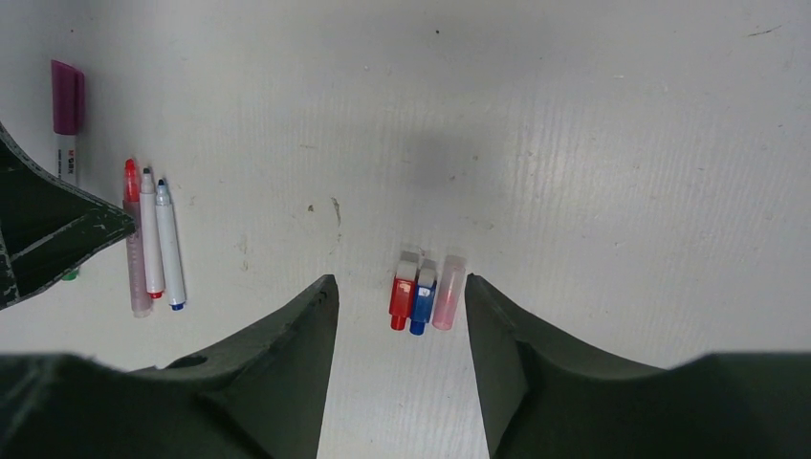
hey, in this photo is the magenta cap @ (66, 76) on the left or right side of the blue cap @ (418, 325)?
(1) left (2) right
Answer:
1
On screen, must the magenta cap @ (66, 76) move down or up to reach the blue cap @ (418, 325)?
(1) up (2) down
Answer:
2
